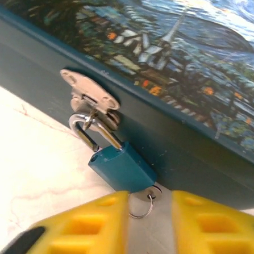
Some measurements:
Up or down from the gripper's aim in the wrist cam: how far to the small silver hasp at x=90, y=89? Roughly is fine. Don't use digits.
Up two inches.
